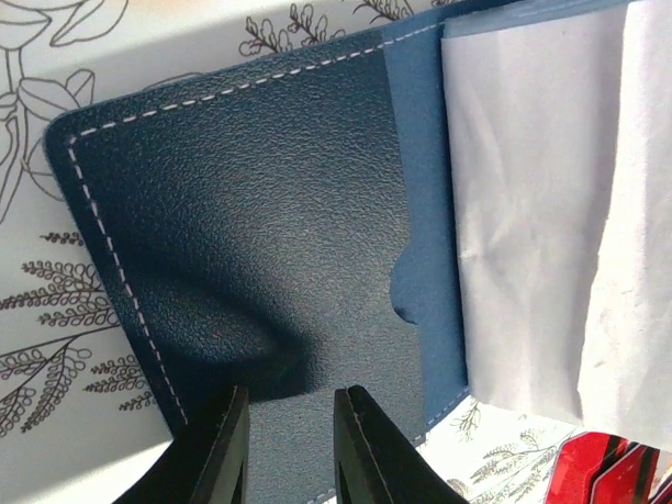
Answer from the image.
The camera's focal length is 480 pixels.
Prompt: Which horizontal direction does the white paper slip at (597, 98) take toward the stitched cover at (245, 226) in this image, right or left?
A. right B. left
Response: B

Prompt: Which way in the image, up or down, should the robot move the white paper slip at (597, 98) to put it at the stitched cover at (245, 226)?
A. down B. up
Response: A

